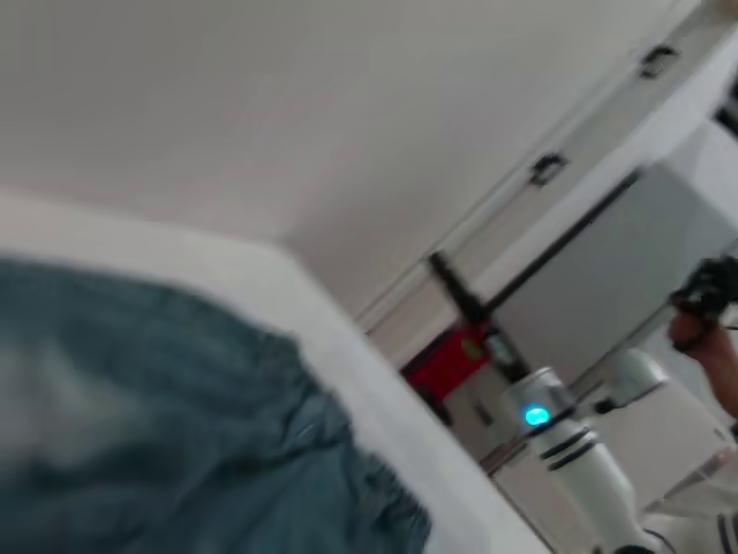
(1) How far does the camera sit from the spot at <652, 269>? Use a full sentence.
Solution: The camera sees the spot at <652, 269> at a depth of 2.07m.
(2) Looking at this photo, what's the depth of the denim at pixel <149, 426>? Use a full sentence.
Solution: The denim at pixel <149, 426> sits 0.41m from the camera.
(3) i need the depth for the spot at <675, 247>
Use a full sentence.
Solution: The spot at <675, 247> has a depth from the camera of 2.05m.
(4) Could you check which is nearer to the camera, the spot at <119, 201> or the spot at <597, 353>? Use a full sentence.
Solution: Between the spot at <119, 201> and the spot at <597, 353>, the one more in the foreground is the spot at <119, 201>.
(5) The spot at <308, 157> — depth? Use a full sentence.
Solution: The spot at <308, 157> sits 0.81m from the camera.
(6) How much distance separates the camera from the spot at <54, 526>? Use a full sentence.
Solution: The spot at <54, 526> sits 0.28m from the camera.
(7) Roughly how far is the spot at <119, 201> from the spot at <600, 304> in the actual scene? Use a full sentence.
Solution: The distance of the spot at <119, 201> from the spot at <600, 304> is about 1.74m.
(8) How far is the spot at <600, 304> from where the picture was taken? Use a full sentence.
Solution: Seen from the camera, the spot at <600, 304> lies at a depth of 2.11m.
